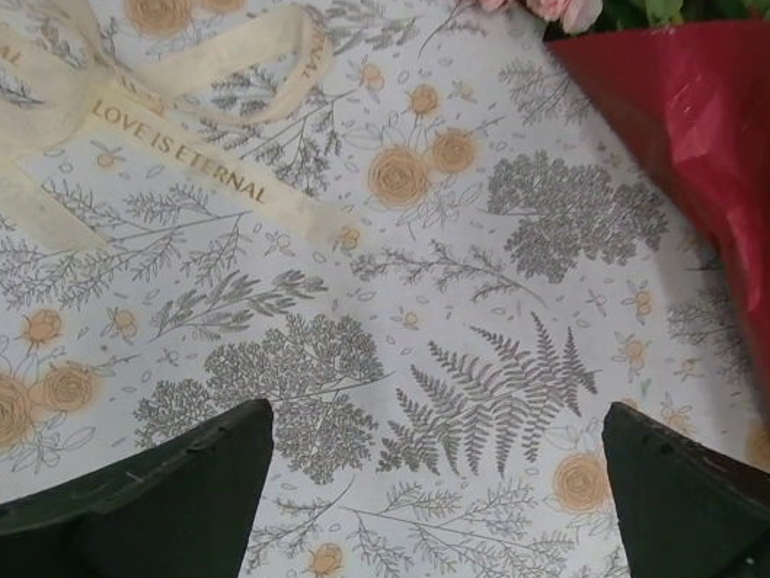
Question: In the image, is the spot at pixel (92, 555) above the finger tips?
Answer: No.

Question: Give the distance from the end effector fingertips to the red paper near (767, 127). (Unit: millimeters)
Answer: Estimated at 268 mm.

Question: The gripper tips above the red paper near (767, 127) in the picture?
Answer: No.

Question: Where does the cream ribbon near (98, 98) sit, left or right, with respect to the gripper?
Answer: That's left.

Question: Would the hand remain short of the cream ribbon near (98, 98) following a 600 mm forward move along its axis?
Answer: No.

